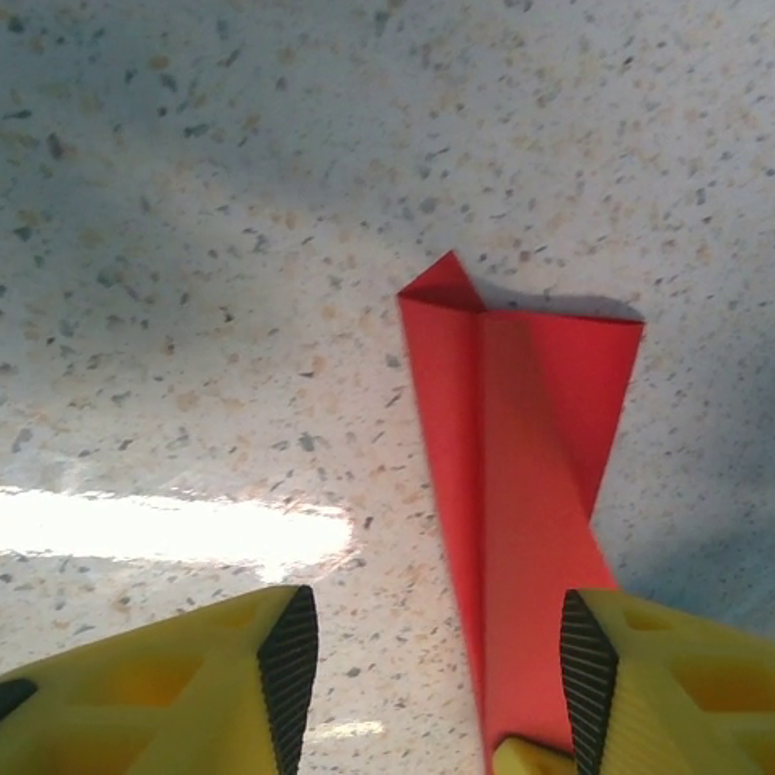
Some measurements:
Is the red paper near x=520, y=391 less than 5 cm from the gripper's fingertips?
nope
